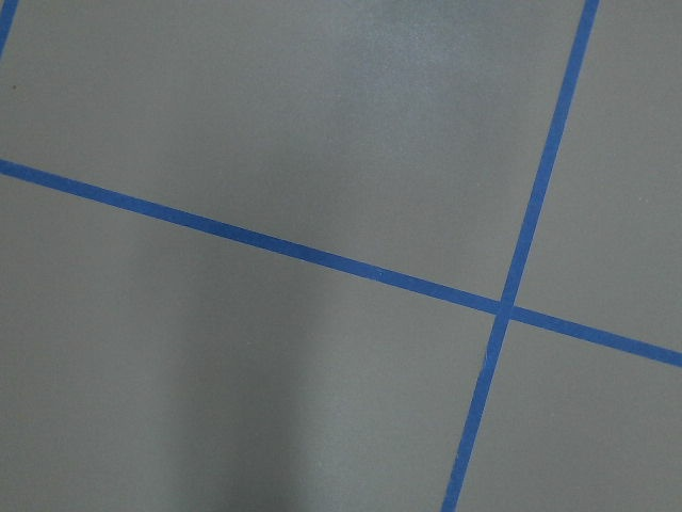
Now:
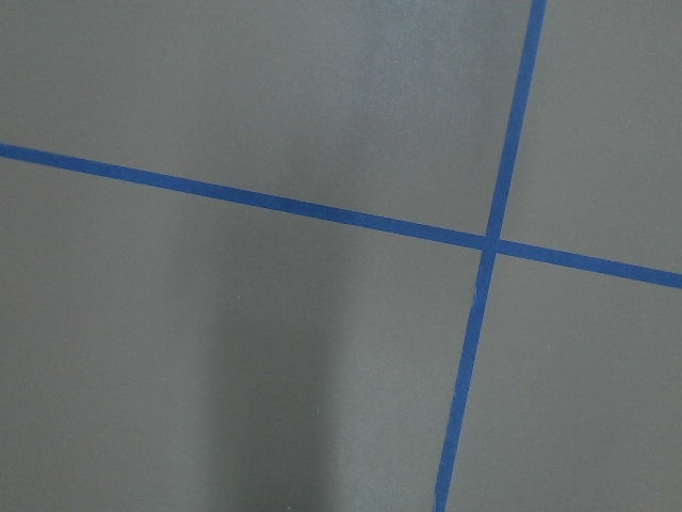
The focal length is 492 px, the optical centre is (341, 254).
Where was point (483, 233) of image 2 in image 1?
[498, 298]
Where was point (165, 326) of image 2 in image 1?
[170, 367]
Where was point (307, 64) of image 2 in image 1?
[338, 113]
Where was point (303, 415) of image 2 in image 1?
[304, 467]
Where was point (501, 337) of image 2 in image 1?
[507, 402]
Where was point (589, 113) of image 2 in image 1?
[609, 190]
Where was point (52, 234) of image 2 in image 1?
[58, 261]
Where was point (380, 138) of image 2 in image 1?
[405, 194]
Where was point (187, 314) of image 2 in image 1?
[193, 355]
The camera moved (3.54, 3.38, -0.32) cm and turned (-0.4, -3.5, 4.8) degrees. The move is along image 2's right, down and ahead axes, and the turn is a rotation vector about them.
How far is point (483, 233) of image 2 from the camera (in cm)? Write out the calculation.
Match in image 1: (498, 298)
Lens distortion: small
Without the rotation = (498, 298) rotated by (0.4, 3.5, -4.8) degrees = (535, 281)
Parallax in x = 535 - 483 = 52 px
Pixels from centre = 535 - 341 = 194 px
Depth = (focal length × move right - pixels from centre × move ahead) / parallax = (492 × 3.54 - 194 × (-0.32)) / 52 = (1741.68 - (-62.08)) / 52 = 1803.76 / 52 = 34.7 cm
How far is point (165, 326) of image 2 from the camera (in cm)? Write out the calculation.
Match in image 1: (170, 367)
Lens distortion: small
Without the rotation = (170, 367) rotated by (0.4, 3.5, -4.8) degrees = (213, 374)
Parallax in x = 213 - 165 = 48 px
Pixels from centre = 213 - 341 = -128 px
Depth = (focal length × move right - pixels from centre × move ahead) / parallax = (492 × 3.54 - (-128) × (-0.32)) / 48 = (1741.68 - 40.96) / 48 = 1700.72 / 48 = 35.4 cm
